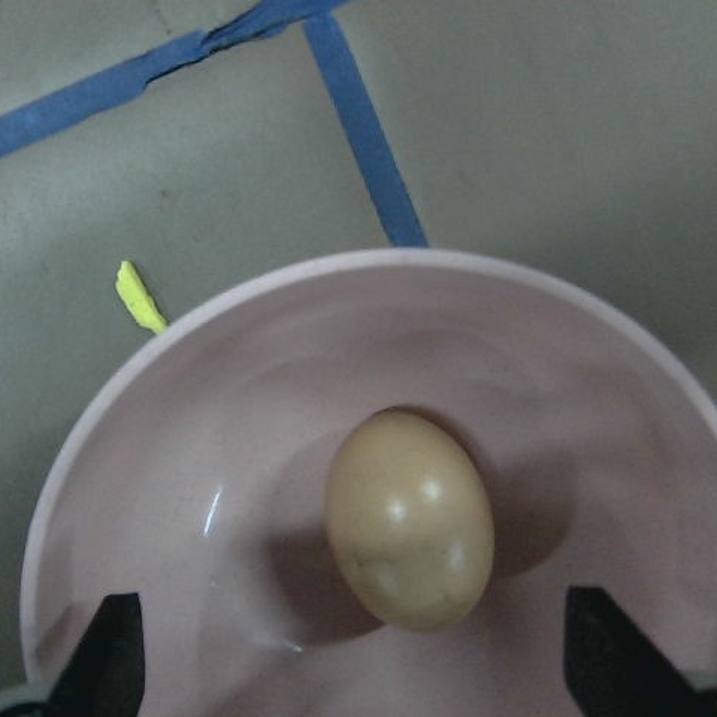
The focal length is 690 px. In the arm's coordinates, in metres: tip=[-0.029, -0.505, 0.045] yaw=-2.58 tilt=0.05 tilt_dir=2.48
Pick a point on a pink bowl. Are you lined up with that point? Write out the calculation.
Pink bowl: at (179, 499)
Going straight down, the gripper lands at: (342, 572)
Gap right in the picture ~ -0.043 m
Gap up in the picture ~ 0.015 m
Picture right, in the arm's axes = (cos(yaw), sin(yaw)) = (cos(-2.58), sin(-2.58)) = (-0.846, -0.533)
Picture up, in the arm's axes = (-sin(yaw), cos(yaw)) = (0.533, -0.846)
Move = gap right * picture right + gap up * picture up = -0.043 * (-0.846, -0.533) + 0.015 * (0.533, -0.846) = (0.044, 0.010) m
Goal = tip + move = (-0.029, -0.505) + (0.044, 0.010) = (0.015, -0.495) m
Length of the move = sqrt(0.044**2 + 0.010**2) = 0.045 m
Lined up (within 0.02 m)? 0.045 >= 0.02, so no
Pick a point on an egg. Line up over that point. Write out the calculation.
Egg: at (408, 523)
Going straight down, the gripper lands at: (342, 572)
Gap right in the picture ~ 0.016 m
Gap up in the picture ~ 0.015 m
Picture right, in the arm's axes = (cos(yaw), sin(yaw)) = (cos(-2.58), sin(-2.58)) = (-0.846, -0.533)
Picture up, in the arm's axes = (-sin(yaw), cos(yaw)) = (0.533, -0.846)
Move = gap right * picture right + gap up * picture up = 0.016 * (-0.846, -0.533) + 0.015 * (0.533, -0.846) = (-0.006, -0.021) m
Goal = tip + move = (-0.029, -0.505) + (-0.006, -0.021) = (-0.035, -0.526) m
Length of the move = sqrt((-0.006)**2 + (-0.021)**2) = 0.022 m
Lined up before the move (within 0.02 m)? 0.022 >= 0.02, so no
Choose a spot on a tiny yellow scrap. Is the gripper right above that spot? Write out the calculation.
Tiny yellow scrap: at (130, 287)
Going straight down, the gripper lands at: (342, 572)
Gap right in the picture ~ -0.057 m
Gap up in the picture ~ 0.073 m
Picture right, in the arm's axes = (cos(yaw), sin(yaw)) = (cos(-2.58), sin(-2.58)) = (-0.846, -0.533)
Picture up, in the arm's axes = (-sin(yaw), cos(yaw)) = (0.533, -0.846)
Move = gap right * picture right + gap up * picture up = -0.057 * (-0.846, -0.533) + 0.073 * (0.533, -0.846) = (0.087, -0.031) m
Goal = tip + move = (-0.029, -0.505) + (0.087, -0.031) = (0.058, -0.536) m
Length of the move = sqrt(0.087**2 + (-0.031)**2) = 0.092 m
Lined up (within 0.02 m)? 0.092 >= 0.02, so no
